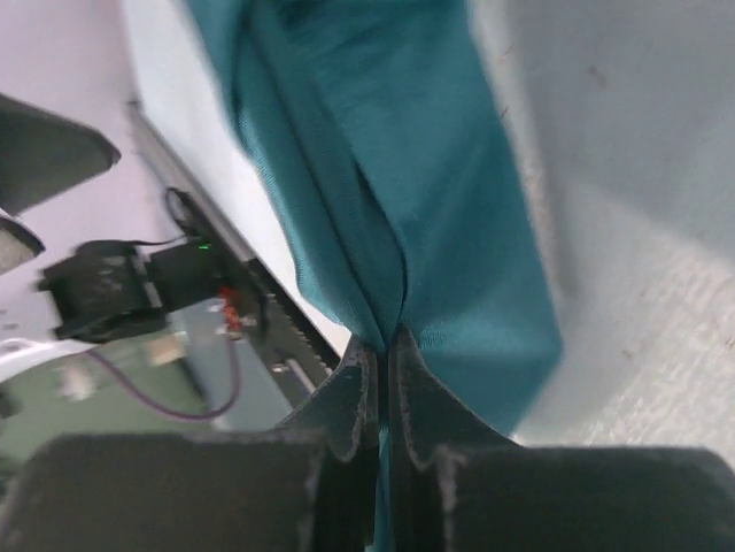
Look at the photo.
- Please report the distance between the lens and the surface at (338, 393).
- Around 92 millimeters.
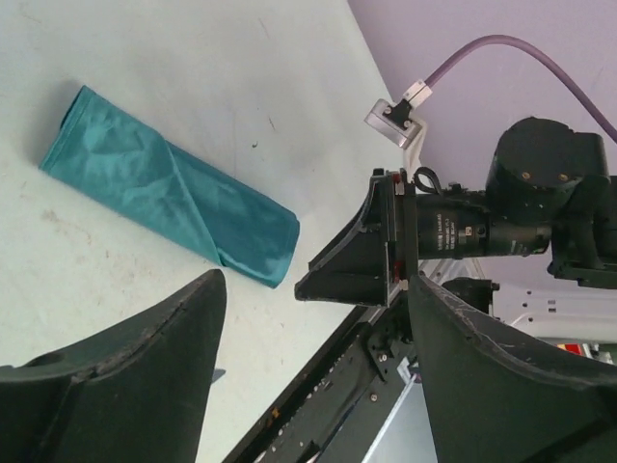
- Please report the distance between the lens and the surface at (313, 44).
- Around 634 millimeters.
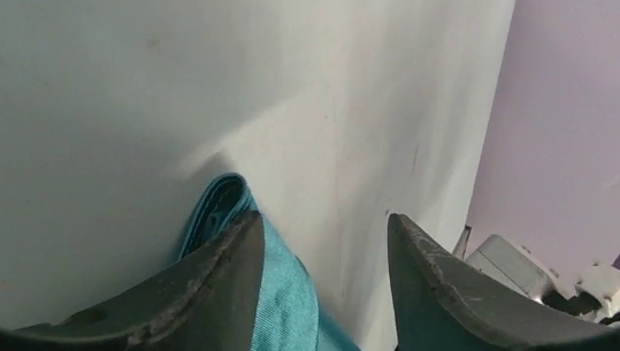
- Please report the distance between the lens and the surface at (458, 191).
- Around 562 millimeters.
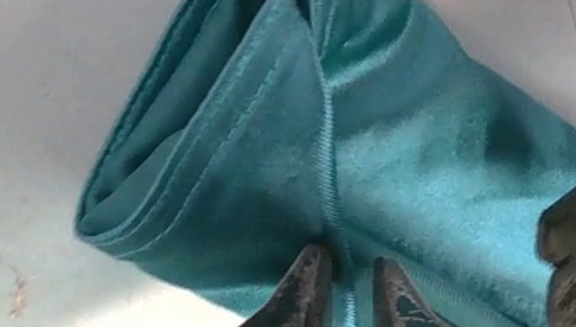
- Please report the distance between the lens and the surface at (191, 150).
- Around 147 millimeters.
